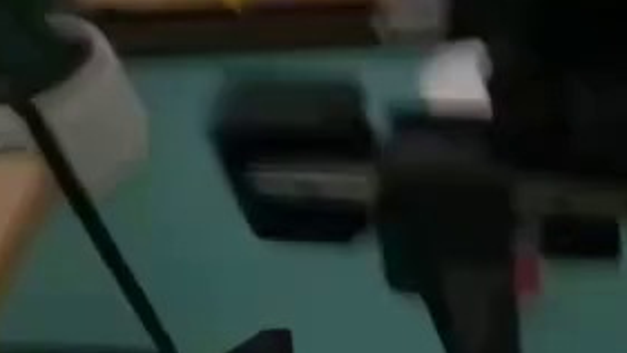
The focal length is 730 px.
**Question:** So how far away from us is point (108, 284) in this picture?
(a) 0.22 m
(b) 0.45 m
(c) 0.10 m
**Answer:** (b)

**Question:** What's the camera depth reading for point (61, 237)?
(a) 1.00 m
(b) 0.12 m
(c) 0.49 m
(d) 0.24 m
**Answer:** (c)

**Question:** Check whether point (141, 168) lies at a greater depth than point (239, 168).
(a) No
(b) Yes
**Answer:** (b)

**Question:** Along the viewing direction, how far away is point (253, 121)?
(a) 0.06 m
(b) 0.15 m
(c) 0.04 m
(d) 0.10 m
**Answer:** (b)

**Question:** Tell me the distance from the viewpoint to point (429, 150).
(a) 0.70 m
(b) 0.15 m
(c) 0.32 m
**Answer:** (b)

